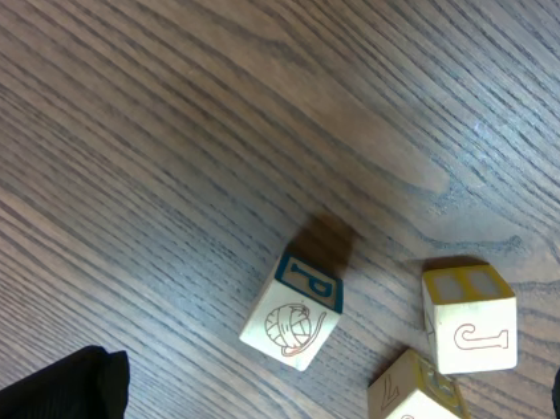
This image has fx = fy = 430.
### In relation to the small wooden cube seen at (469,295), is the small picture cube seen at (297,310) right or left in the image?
left

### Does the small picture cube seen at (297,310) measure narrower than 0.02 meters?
no

